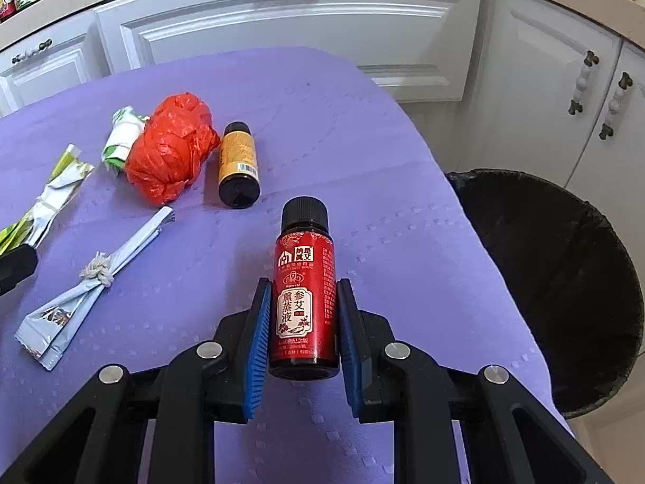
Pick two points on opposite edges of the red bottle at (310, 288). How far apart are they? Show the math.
Actual size ≈ 2.1 cm
Opposite edges: (273, 288), (335, 288)
Size in the image = 335 - 273 = 62 px
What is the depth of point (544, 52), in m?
0.425
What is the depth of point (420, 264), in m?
0.147
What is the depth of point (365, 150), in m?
0.213
